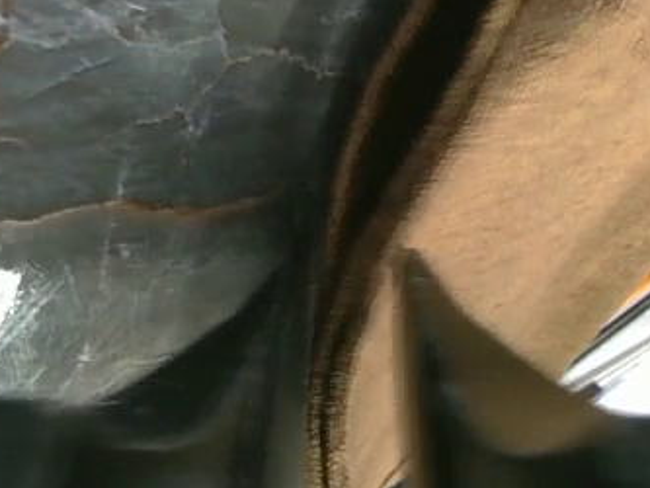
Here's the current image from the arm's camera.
Operator: How far is the point at (354, 47) away from the point at (451, 137) (mm)?
Robot: roughly 24 millimeters
Operator: Depth reading at the point at (451, 137) (mm)?
Robot: roughly 130 millimeters
Operator: How far does the camera sit from the point at (266, 205) (mm)?
Robot: roughly 135 millimeters
Operator: How far into the scene is the point at (354, 47), counting from the camera (mm)?
Robot: roughly 119 millimeters
